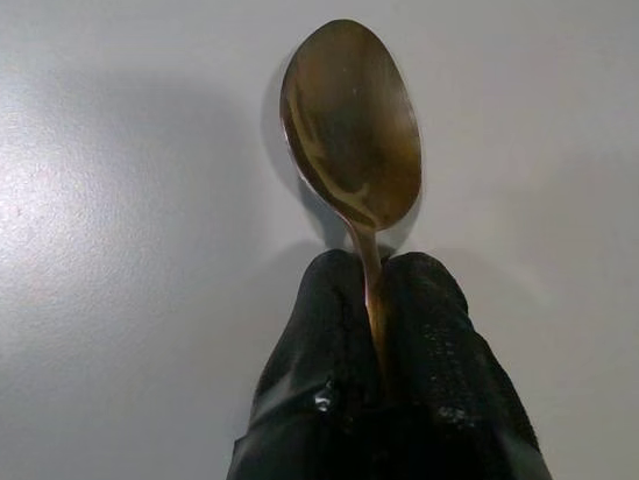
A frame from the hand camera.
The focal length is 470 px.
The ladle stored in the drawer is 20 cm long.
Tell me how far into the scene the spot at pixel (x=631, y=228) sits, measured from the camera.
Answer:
Approximately 12.5 cm.
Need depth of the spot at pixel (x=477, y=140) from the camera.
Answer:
Approximately 11.9 cm.
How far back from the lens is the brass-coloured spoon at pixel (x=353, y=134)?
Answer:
Approximately 10.3 cm.
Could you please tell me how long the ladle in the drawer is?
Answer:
The ladle in the drawer is 20 cm long.
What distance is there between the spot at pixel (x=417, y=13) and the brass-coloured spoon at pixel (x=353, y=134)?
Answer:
Approximately 4.4 cm.
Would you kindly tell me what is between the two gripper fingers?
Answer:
The handle of a spoon is between the two gripper fingers.
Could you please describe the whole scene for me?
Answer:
Two black gripper fingers reach up from the bottom of the view and hold a shiny, brass-coloured spoon by its handle. The bowl of the spoon points towards the top of the picture. Behind it is a plain, pale grey surface with soft shadows and a bright glare on the left.
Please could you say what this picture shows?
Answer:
The picture shows a metal spoon held by a black gripper in front of a plain, light grey surface.
